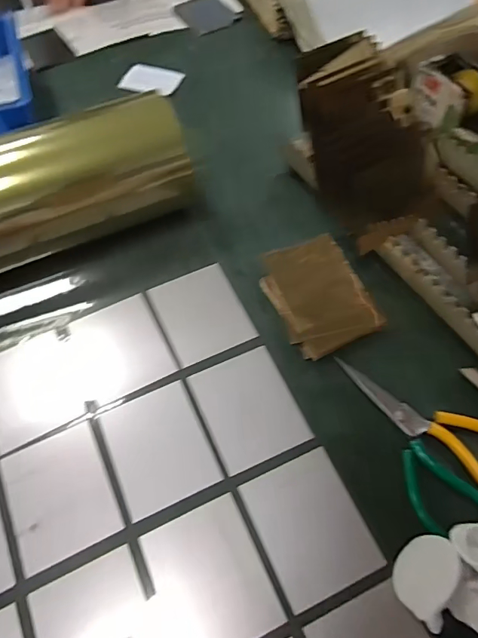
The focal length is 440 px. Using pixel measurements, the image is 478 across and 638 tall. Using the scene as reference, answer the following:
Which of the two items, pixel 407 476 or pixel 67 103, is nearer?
pixel 407 476

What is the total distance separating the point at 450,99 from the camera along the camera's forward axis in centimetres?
51.9

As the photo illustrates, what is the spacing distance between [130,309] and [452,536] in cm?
34.0

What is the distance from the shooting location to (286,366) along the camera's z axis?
1.364 feet

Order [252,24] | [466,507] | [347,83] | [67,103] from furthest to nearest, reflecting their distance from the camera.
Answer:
[252,24]
[67,103]
[347,83]
[466,507]

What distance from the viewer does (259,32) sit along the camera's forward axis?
682mm

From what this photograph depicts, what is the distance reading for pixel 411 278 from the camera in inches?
16.99

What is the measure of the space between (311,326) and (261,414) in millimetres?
96

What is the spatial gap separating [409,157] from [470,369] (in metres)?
0.241

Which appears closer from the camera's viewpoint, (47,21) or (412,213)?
(412,213)

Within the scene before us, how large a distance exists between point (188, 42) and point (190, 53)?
0.017 meters

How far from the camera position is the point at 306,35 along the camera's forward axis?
63.9 cm

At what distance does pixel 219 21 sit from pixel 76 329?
0.551 meters

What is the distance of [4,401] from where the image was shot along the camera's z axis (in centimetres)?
39.9

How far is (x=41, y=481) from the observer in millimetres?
366

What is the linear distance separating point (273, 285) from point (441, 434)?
0.675 feet

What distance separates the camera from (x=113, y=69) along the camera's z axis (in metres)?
0.652

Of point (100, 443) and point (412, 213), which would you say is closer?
point (100, 443)

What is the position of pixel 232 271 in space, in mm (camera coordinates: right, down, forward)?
(-7, -48, 465)

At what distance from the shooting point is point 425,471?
366 mm

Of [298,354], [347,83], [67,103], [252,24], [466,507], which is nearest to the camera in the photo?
[466,507]

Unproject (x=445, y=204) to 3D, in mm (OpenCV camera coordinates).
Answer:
(233, -128, 506)

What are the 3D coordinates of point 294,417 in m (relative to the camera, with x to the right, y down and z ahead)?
(0.049, 0.089, 0.392)
